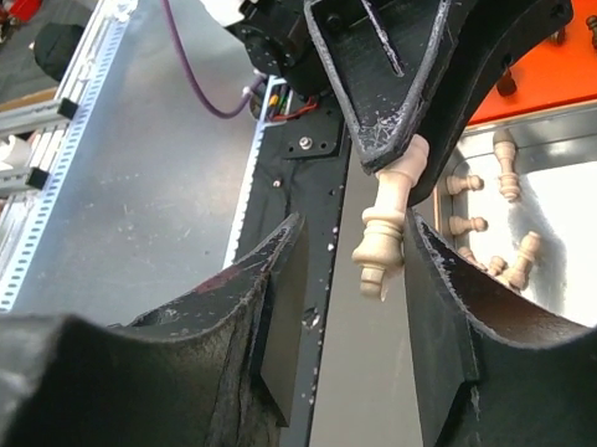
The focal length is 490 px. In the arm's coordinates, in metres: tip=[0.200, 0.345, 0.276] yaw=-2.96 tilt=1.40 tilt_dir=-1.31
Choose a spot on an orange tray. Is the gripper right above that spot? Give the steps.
Orange tray: pixel (555, 76)
Spot straight below the gripper: (356, 224)
Offset right in the picture ≈ 0.076 m
Offset up in the picture ≈ 0.221 m
Picture right, in the arm's axes = (cos(yaw), sin(yaw)) = (cos(-2.96), sin(-2.96)) = (-0.984, -0.181)
Picture up, in the arm's axes = (-sin(yaw), cos(yaw)) = (0.181, -0.984)
Move = offset right · picture right + offset up · picture up = 0.076 · (-0.984, -0.181) + 0.221 · (0.181, -0.984) = (-0.035, -0.231) m
New position = tip + move = (0.200, 0.345) + (-0.035, -0.231) = (0.165, 0.114) m
Distance to move = √((-0.035)² + (-0.231)²) = 0.234 m
Lined up (within 0.02 m)? 0.234 ≥ 0.02, so no
